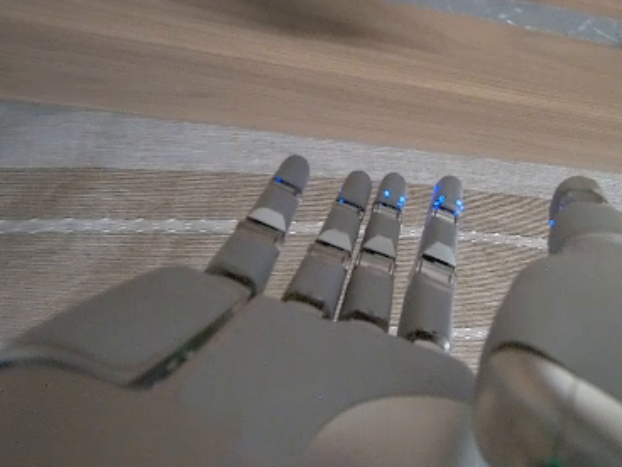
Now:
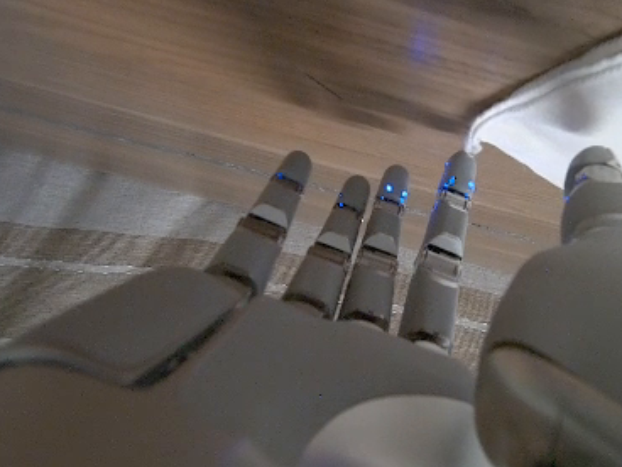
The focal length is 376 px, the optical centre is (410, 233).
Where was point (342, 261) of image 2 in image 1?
moved
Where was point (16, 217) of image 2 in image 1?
out of view
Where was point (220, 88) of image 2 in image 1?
out of view
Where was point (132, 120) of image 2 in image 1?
out of view
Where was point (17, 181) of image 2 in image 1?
out of view
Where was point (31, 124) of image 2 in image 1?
out of view
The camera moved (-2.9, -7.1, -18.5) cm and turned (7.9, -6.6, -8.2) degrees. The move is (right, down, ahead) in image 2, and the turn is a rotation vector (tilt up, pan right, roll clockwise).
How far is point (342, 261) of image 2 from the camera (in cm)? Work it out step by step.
Same point in image 1: it moved, so can't triangulate
Estimated depth ≈ 12.0 cm
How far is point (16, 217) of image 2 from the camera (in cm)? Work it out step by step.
Same point in image 1: out of view, so can't triangulate
Estimated depth ≈ 57.5 cm
